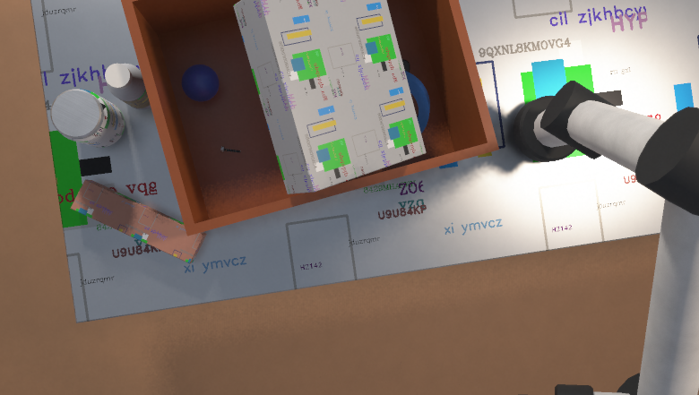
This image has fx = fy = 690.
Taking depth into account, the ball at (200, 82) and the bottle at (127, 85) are 4.5 inches apart.
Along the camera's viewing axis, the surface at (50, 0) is 38.5 inches out.
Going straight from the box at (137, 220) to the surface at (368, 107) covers 14.5 inches.
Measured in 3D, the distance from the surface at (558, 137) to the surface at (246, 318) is 40.0 inches.
